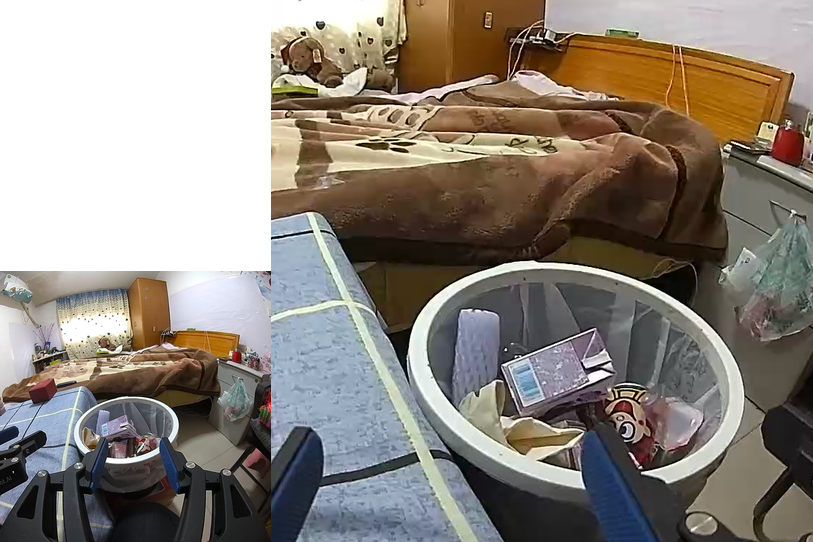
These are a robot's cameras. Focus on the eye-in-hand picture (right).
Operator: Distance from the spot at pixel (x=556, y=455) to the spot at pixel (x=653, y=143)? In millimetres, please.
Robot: 900 mm
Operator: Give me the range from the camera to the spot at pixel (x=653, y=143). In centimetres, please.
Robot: 100.1 cm
